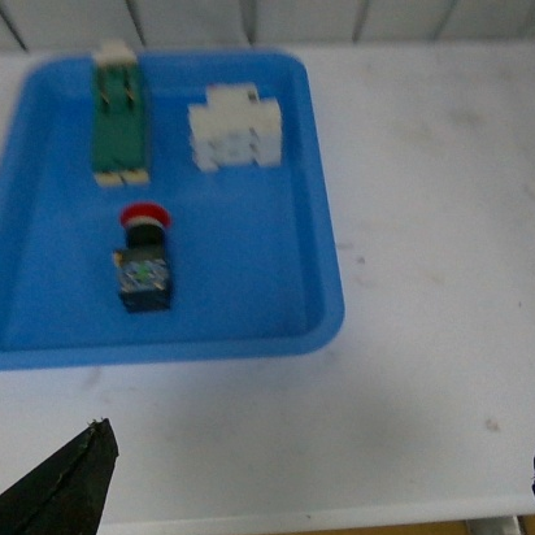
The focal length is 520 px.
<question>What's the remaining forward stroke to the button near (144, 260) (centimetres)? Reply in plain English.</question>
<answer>In the pointing direction, the distance still to close between the jaws and the button near (144, 260) is 24.4 centimetres.</answer>
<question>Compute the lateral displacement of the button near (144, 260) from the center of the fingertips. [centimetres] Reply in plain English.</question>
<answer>The lateral offset of the button near (144, 260) from the gripper fingertips is 9.2 centimetres to the left.</answer>
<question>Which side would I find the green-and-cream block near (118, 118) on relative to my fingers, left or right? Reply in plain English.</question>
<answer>Relative to the end effector, the green-and-cream block near (118, 118) falls on the left.</answer>
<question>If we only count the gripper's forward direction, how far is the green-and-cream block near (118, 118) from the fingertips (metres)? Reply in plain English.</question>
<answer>The fingertips would draw level with the green-and-cream block near (118, 118) after a forward move of 0.373 metres.</answer>
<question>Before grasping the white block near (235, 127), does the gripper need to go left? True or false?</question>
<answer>True</answer>
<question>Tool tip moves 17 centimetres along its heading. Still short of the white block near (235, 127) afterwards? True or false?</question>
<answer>True</answer>
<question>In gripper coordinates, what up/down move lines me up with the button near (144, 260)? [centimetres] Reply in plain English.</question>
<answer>The up/down offset of the button near (144, 260) from the tool axis, in gripper coordinates, is 7.0 centimetres down.</answer>
